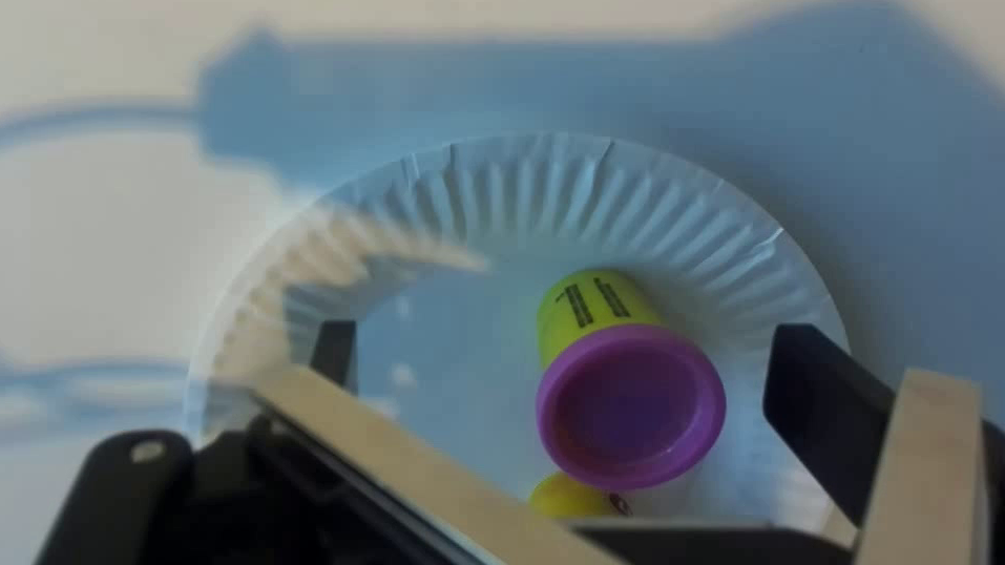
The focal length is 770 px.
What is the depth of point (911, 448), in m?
0.094
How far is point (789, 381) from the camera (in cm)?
14.0
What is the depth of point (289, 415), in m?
0.109
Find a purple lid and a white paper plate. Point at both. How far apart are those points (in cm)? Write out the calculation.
Purple lid: pixel (630, 406), depth ≈ 21.2 cm
White paper plate: pixel (532, 185), depth ≈ 22.8 cm
Gap across the image ≈ 6.7 cm
Depth gap = 22.8 - 21.2 = 1.6 cm
Distance = √(gap across the image² + depth gap²) = √(6.7² + 1.6²) = 6.9 cm
